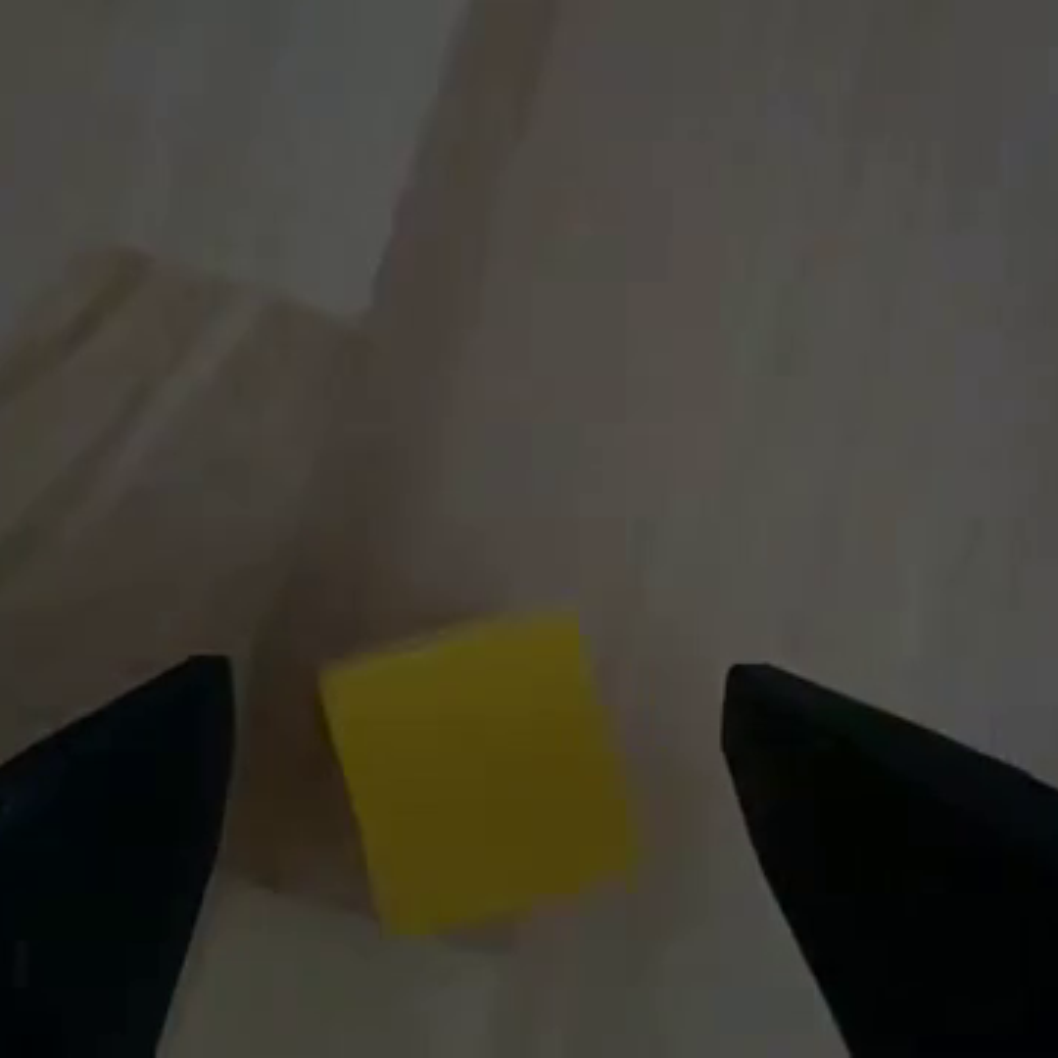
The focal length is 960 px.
The yellow block seen at (480, 762) width? Answer in cm.
2.8 cm

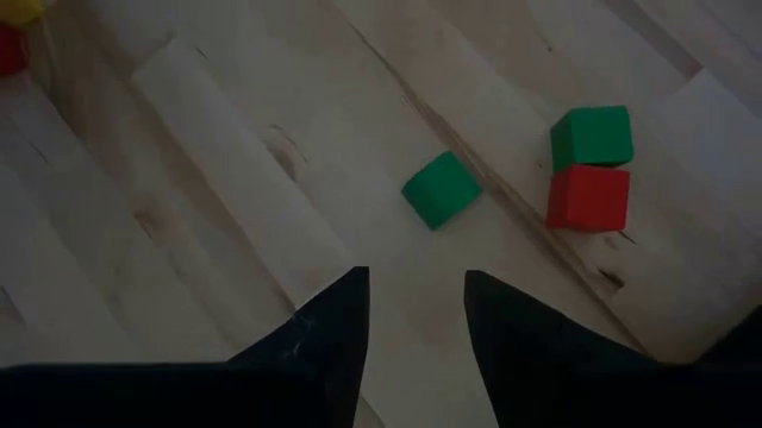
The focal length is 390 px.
The green block seen at (441, 190) width? Answer in cm.
3.6 cm

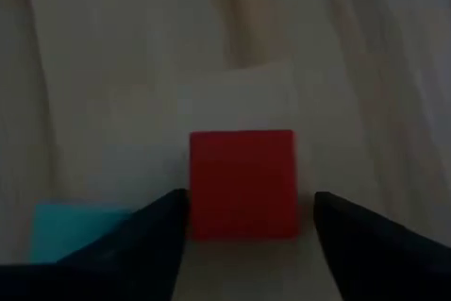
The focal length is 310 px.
The red block seen at (242, 181) width? Answer in cm.
2.9 cm

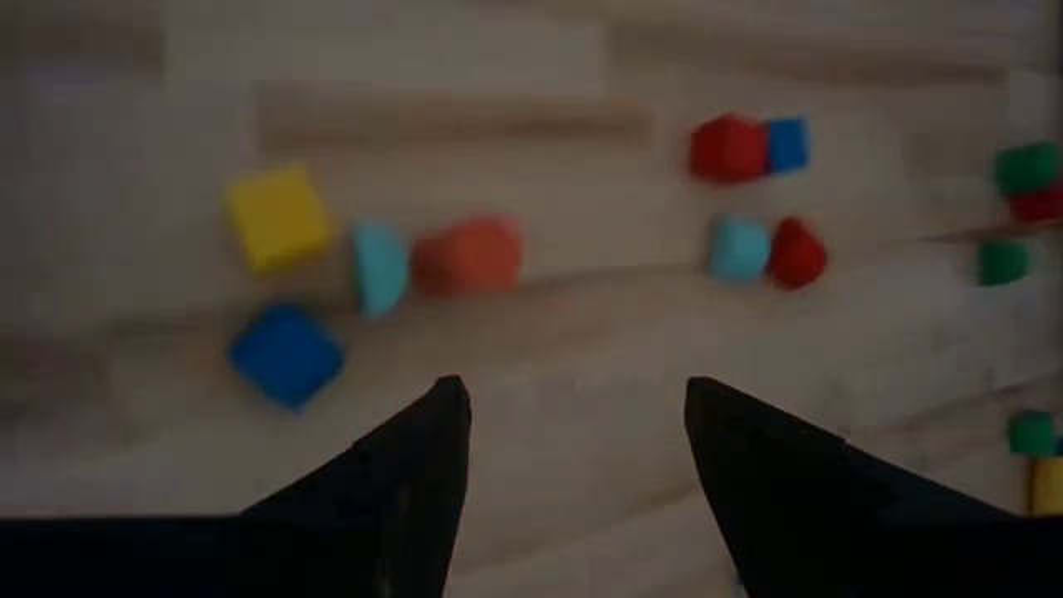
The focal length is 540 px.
The yellow cube seen at (274, 201) width? Answer in cm.
3.1 cm

